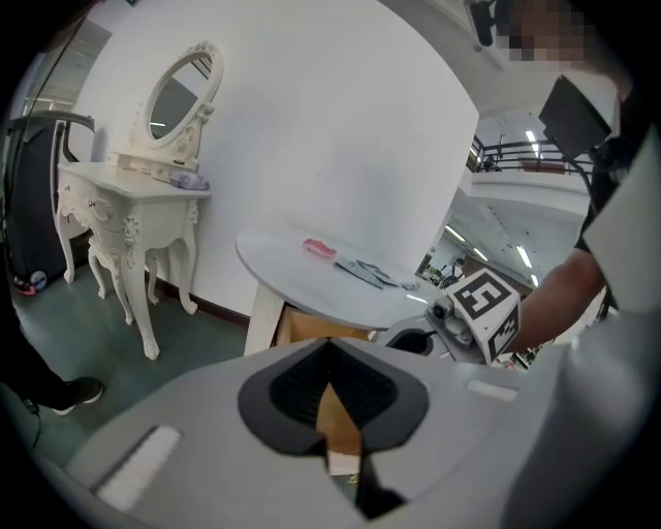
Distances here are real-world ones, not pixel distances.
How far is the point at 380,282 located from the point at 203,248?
898 mm

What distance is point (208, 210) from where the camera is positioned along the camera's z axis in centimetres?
65.9

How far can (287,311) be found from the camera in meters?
0.36

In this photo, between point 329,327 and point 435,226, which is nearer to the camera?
point 329,327

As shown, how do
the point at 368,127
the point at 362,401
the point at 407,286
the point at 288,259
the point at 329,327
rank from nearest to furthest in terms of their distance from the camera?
the point at 362,401 → the point at 288,259 → the point at 329,327 → the point at 407,286 → the point at 368,127

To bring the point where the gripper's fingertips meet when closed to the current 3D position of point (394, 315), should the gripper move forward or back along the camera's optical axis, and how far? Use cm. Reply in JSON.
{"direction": "forward", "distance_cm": 17.0}

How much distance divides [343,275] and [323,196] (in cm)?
49.0

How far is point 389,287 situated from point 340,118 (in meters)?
0.78

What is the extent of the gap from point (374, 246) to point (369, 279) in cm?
46.6

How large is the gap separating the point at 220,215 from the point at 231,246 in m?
0.17

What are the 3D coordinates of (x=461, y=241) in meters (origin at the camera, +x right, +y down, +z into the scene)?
(4.777, -0.817, 4.635)

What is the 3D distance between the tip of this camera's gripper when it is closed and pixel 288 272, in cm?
17.9

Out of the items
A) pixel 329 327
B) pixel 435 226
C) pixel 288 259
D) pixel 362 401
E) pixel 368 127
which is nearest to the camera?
pixel 362 401

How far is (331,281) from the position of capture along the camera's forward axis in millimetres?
305

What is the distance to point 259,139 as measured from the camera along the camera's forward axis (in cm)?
57.4

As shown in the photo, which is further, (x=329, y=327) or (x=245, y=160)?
(x=245, y=160)

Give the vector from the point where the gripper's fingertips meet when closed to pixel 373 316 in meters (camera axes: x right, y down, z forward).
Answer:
(0.066, 0.036, 0.139)

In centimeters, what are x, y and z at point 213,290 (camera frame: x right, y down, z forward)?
(-71.1, 16.7, 82.4)

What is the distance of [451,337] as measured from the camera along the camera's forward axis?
0.14 m

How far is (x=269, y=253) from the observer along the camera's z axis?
0.30 metres

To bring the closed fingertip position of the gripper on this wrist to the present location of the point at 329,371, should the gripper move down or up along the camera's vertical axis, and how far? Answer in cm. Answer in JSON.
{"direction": "down", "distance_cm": 2.2}

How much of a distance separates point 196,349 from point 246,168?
98.4 cm

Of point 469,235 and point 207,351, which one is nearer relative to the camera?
point 207,351

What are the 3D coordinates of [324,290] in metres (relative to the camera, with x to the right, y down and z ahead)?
(-0.007, 0.046, 0.261)

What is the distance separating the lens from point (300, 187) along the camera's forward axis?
0.68m

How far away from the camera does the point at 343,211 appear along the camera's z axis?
0.74 meters

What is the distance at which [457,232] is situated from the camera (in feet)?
14.53
